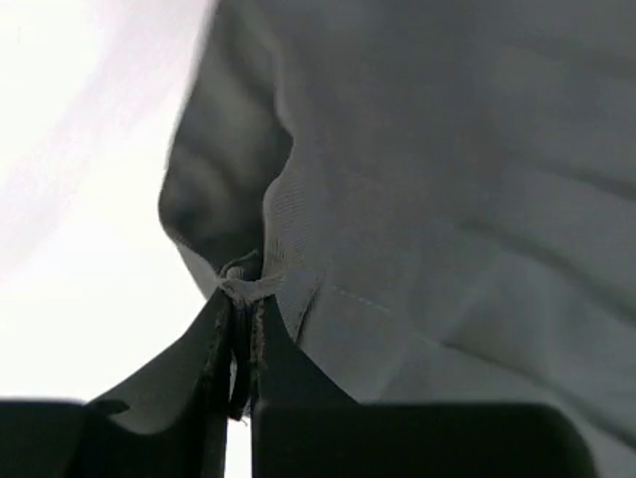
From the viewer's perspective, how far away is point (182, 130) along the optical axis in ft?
0.963

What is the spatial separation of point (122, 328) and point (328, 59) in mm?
193

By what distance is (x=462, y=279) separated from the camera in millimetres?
304

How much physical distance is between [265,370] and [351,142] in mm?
215

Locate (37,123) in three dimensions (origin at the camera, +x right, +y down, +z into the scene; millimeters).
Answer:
(-155, -64, 300)

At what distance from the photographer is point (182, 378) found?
3.33 inches

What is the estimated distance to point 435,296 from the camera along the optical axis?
0.306 meters

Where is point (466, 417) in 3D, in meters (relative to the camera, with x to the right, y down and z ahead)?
(0.009, 0.010, 0.034)

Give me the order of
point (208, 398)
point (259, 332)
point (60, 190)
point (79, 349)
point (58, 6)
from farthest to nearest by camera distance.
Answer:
1. point (79, 349)
2. point (60, 190)
3. point (58, 6)
4. point (259, 332)
5. point (208, 398)

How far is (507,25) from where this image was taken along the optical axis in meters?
0.276

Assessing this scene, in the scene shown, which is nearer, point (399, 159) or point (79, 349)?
point (399, 159)

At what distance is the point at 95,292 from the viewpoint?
12.87 inches

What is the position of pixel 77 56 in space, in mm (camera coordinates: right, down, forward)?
(-127, -97, 290)

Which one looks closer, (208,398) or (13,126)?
(208,398)

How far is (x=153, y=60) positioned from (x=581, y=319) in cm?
25.8

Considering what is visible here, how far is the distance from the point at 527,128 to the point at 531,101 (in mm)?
13

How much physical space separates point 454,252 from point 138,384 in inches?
9.49

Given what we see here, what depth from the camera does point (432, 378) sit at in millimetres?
311

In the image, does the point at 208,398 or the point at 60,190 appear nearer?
the point at 208,398

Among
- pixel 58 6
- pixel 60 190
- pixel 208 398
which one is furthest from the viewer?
pixel 60 190

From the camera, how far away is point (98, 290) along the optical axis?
12.86 inches

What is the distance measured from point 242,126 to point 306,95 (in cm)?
3.5

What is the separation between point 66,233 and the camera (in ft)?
1.042
